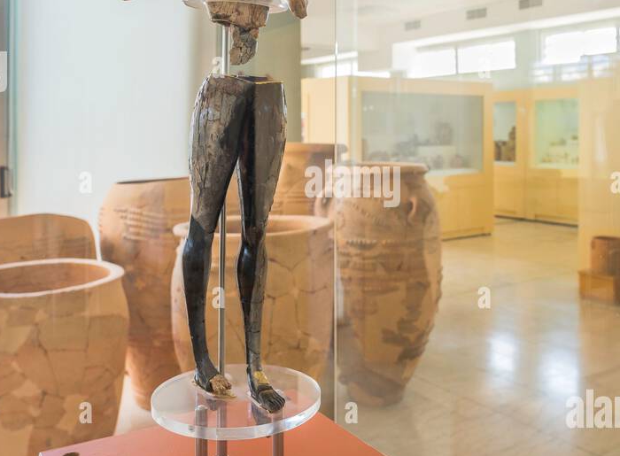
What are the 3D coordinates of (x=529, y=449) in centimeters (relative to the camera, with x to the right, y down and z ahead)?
(76, 77, 231)

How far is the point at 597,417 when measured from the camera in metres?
2.23

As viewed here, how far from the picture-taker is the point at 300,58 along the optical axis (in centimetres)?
252

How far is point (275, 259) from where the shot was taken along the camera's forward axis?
2182 mm

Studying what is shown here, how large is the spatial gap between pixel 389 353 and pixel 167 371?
859mm

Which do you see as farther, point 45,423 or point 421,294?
point 421,294

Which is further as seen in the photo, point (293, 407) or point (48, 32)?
point (48, 32)

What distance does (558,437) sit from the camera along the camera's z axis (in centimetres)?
227

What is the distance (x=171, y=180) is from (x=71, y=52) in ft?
1.90

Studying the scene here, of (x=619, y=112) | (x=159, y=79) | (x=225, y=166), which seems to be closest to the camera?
(x=225, y=166)

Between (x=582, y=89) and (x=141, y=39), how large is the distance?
4.96 ft

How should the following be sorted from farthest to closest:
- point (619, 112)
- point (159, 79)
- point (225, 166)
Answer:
point (159, 79)
point (619, 112)
point (225, 166)

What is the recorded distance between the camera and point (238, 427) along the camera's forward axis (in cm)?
118

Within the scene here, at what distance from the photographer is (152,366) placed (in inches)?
99.7

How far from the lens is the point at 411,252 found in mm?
2607

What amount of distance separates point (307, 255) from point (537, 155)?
2.73 ft

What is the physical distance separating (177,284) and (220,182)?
979mm

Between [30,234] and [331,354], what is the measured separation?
1.23 meters

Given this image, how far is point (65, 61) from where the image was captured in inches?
96.9

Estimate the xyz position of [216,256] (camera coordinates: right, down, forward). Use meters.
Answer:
(-0.30, 0.09, 2.20)

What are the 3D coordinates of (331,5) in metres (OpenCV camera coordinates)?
(0.09, -0.88, 2.68)

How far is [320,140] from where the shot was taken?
2.72 m

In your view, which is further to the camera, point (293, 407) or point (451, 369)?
point (451, 369)
